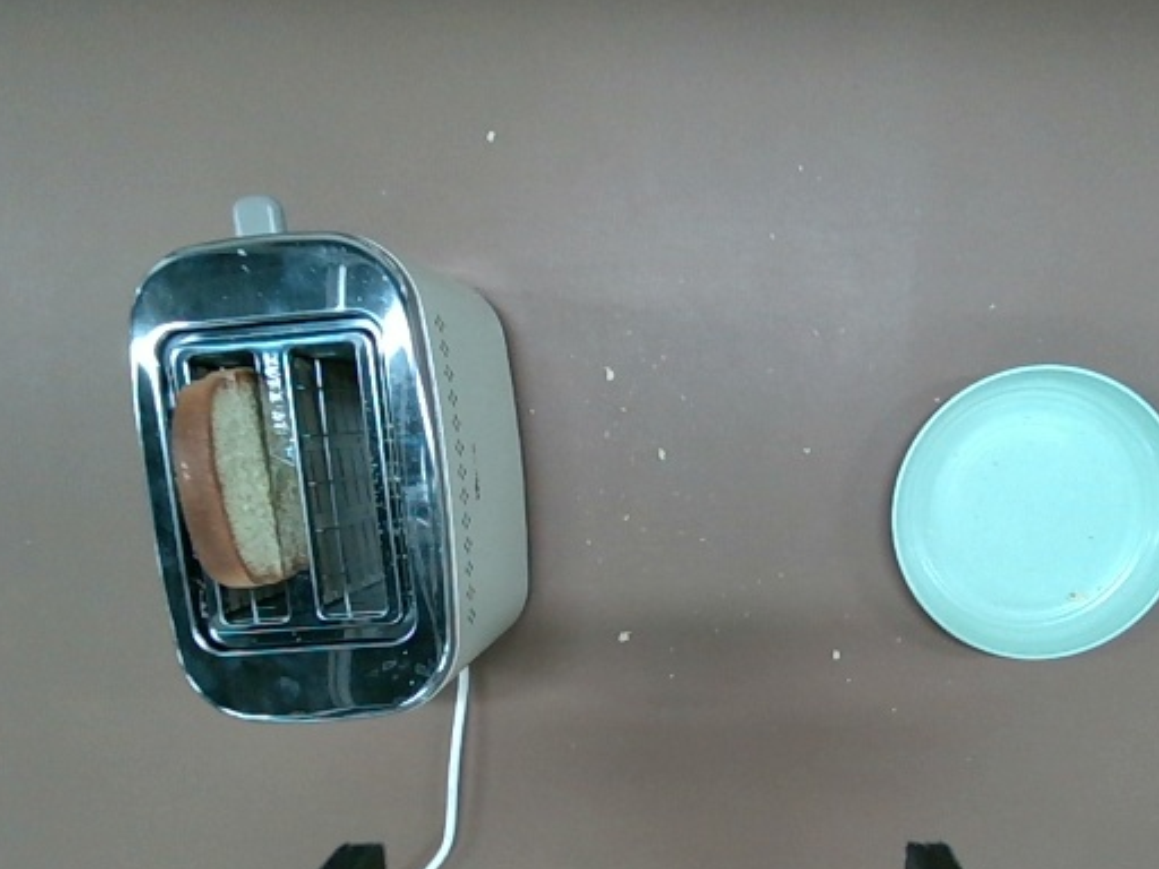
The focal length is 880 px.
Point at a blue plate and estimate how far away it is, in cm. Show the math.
Location: (1042, 496)
Opposite edges: (1041, 365), (1041, 657)
Size in pixels = 657 - 365 = 292 px
Physical size ≈ 19.8 cm
Distance from the camera = focal length * physical size / size in pixels = 880 * 19.8 / 292 = 59.7 cm
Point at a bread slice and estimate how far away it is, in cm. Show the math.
Location: (236, 487)
Opposite edges: (210, 374), (262, 585)
Size in pixels = sqrt((262 - 210)^2 + (585 - 374)^2) = 217 px
Physical size ≈ 10.1 cm
Distance from the camera = focal length * physical size / size in pixels = 880 * 10.1 / 217 = 41.0 cm
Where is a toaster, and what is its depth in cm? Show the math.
Location: (376, 356)
Opposite edges: (304, 234), (360, 713)
Size in pixels = sqrt((360 - 304)^2 + (713 - 234)^2) = 482 px
Physical size ≈ 24.1 cm
Distance from the camera = focal length * physical size / size in pixels = 880 * 24.1 / 482 = 44.0 cm
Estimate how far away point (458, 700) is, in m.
0.63
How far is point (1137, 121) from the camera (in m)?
0.57
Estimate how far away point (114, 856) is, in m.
0.67
